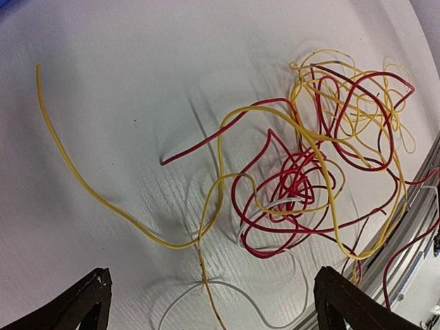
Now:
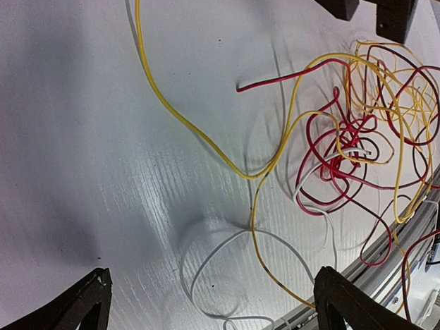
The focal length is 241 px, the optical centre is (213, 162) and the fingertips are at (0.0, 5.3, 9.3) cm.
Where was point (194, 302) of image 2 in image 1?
out of view
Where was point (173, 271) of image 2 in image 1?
[142, 324]
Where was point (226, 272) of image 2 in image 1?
[191, 318]
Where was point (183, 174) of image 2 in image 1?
[126, 253]
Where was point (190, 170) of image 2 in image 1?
[132, 247]
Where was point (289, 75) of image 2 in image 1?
[210, 136]
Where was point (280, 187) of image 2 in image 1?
[228, 240]
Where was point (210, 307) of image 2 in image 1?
out of view
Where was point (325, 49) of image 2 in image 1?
[260, 81]
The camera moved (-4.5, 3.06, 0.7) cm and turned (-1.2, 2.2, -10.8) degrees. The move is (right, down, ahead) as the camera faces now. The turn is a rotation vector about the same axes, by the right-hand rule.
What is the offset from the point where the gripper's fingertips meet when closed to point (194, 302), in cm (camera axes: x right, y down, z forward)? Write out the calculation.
Match in image 1: out of view, so can't triangulate
Depth ≈ 12.2 cm
Right of the camera ≈ -1.1 cm
Down from the camera ≈ 8.1 cm
From the fingertips = (right, down, depth) − fingertips = (-1.1, 8.1, 12.2) − (0.0, 5.3, 9.3) = (-1.1, 2.8, 2.9) cm
If I closed now, would that point be between the fingertips? no
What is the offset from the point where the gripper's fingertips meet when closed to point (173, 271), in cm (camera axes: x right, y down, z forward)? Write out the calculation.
Match in image 1: (142, 324)
Lens distortion: too large to triangulate
Depth ≈ 11.5 cm
Right of the camera ≈ -2.0 cm
Down from the camera ≈ 5.6 cm
From the fingertips = (right, down, depth) − fingertips = (-2.0, 5.6, 11.5) − (0.0, 5.3, 9.3) = (-2.0, 0.3, 2.2) cm
If I closed now, would that point be between the fingertips? no
